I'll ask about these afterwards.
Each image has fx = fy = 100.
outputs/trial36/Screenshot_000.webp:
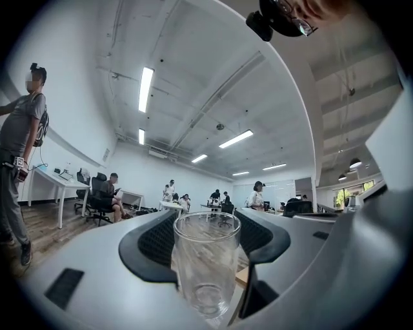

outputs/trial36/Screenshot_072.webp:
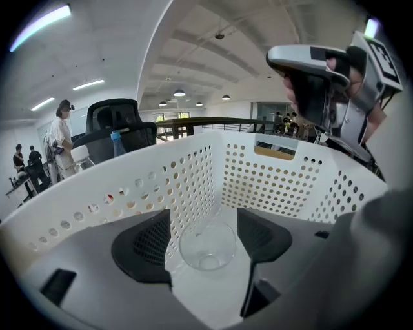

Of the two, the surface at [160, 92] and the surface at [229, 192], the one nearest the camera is the surface at [229, 192].
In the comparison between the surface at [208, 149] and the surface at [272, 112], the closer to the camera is the surface at [208, 149].
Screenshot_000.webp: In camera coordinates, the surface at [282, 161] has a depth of 477 centimetres.
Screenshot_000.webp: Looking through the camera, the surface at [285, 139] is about 337 centimetres away.
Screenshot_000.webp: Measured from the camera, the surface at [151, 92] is 206 centimetres away.
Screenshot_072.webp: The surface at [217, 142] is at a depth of 21 centimetres.
